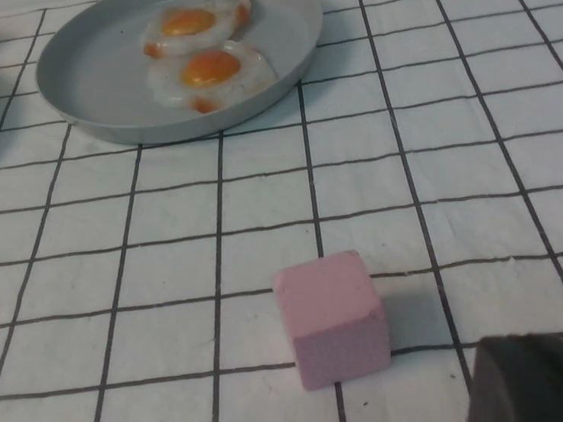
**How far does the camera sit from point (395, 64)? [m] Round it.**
It's 0.42m away.

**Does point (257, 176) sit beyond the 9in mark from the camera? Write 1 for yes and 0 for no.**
1

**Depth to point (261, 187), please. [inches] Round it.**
I'd say 14in.

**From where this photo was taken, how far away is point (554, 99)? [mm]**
I'd estimate 375mm.

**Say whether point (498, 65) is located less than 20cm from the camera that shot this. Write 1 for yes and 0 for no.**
0

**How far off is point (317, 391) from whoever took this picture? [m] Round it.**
0.27m.

